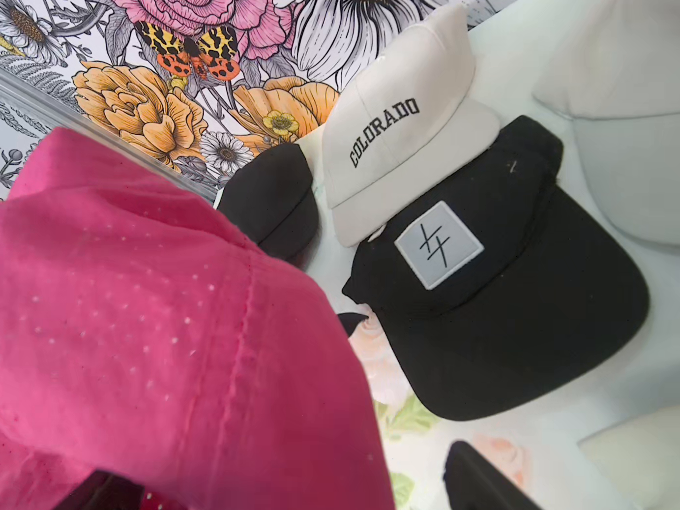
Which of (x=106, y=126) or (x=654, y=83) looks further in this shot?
(x=106, y=126)

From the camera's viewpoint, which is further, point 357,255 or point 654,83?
point 357,255

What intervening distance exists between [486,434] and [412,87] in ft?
0.927

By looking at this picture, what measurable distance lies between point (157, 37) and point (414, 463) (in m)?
0.583

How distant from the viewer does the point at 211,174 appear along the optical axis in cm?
73.5

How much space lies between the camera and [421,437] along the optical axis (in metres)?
0.271

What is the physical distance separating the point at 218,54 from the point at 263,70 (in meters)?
0.069

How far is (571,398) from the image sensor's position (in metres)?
0.225

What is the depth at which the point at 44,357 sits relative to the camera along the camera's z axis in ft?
0.208

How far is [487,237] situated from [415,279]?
0.059 metres

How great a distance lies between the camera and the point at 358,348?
0.342m

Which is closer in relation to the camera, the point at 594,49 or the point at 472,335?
the point at 472,335

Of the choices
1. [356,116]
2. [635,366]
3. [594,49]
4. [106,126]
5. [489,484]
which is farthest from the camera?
[106,126]

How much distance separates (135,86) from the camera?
1.750 ft

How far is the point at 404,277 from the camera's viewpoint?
0.289 m

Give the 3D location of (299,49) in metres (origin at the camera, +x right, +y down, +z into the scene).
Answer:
(-0.060, -0.266, 0.464)

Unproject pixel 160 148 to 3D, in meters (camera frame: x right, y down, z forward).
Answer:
(-0.390, -0.213, 0.669)

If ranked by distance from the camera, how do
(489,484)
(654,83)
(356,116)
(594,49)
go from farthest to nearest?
1. (356,116)
2. (594,49)
3. (654,83)
4. (489,484)

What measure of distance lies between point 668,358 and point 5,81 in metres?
0.914

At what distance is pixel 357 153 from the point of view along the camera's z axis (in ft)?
1.189

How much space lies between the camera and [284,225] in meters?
0.506

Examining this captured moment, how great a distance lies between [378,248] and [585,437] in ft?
0.585

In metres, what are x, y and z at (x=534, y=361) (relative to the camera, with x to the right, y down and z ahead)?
(0.116, 0.061, 0.218)
